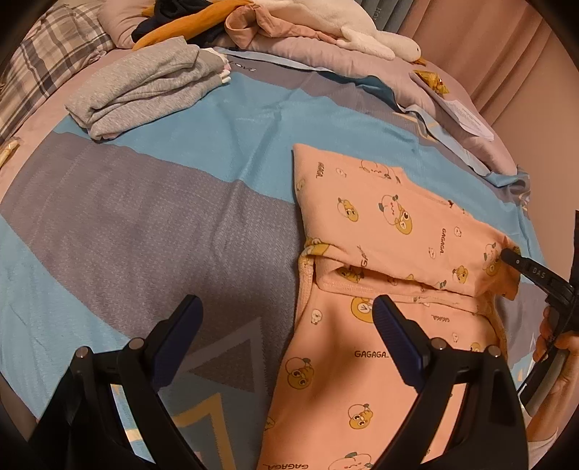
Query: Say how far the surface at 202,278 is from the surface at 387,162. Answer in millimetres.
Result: 278
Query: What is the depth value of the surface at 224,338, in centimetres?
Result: 13.9
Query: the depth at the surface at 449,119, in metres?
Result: 0.396
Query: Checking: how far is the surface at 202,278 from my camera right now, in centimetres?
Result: 15.5
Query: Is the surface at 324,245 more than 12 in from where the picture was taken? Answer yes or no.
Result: No
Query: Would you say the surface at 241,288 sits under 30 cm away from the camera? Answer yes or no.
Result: Yes
